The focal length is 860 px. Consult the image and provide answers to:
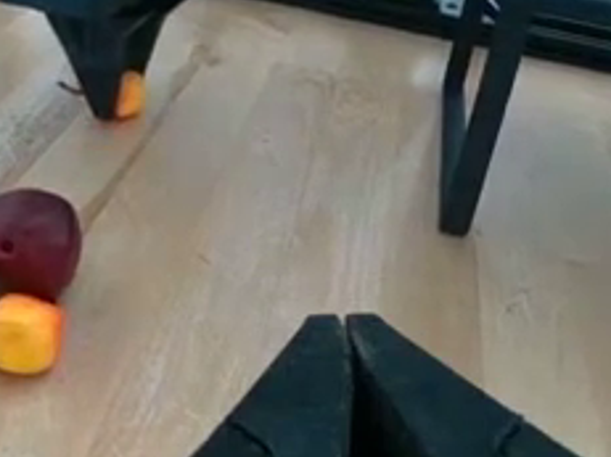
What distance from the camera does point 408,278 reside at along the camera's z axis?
422mm

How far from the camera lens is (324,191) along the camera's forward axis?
0.476 meters

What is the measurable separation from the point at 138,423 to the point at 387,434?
0.812 feet

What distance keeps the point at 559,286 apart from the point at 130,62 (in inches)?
10.49

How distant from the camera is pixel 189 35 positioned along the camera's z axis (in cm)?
63.9

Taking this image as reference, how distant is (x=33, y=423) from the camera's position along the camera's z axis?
11.92 inches

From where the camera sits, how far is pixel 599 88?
0.687m

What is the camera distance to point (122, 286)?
1.232 feet

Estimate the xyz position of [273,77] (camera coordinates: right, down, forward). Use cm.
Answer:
(-2.3, -10.6, 59.7)

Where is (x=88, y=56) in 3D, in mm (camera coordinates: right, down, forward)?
(-115, -91, 441)

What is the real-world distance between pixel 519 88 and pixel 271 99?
0.207m

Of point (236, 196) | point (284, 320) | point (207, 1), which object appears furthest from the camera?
point (207, 1)

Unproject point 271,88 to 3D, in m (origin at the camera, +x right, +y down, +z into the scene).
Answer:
(-0.024, -0.096, 0.579)

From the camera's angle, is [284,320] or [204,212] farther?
[204,212]

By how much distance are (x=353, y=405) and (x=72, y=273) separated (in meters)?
0.284

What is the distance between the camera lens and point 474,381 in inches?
14.46

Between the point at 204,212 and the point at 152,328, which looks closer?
the point at 152,328

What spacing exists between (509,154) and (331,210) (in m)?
0.159

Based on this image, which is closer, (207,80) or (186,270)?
(186,270)

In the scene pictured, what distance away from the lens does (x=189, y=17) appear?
671mm

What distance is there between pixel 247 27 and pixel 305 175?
0.226 metres

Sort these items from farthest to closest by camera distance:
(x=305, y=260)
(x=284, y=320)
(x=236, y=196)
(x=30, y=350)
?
(x=236, y=196), (x=305, y=260), (x=284, y=320), (x=30, y=350)

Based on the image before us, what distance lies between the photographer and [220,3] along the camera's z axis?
0.708 meters
